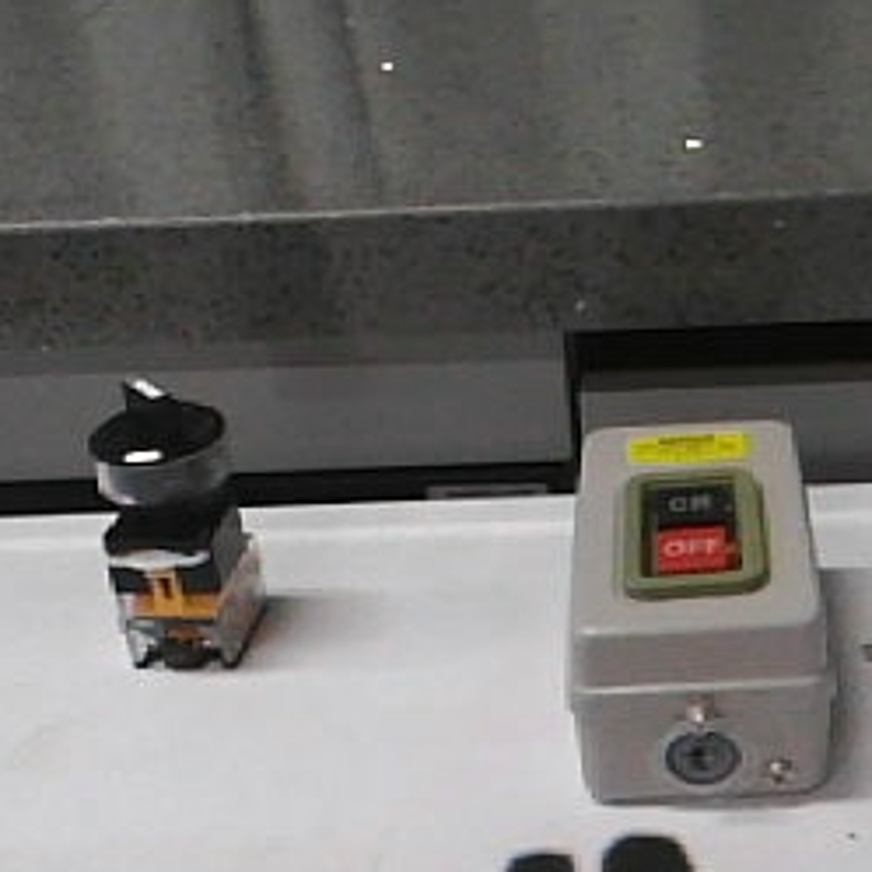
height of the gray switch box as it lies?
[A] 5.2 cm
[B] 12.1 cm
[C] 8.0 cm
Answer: A
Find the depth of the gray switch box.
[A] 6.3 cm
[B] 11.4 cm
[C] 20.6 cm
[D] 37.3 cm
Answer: D
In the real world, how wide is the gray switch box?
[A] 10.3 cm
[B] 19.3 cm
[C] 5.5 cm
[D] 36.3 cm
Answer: C
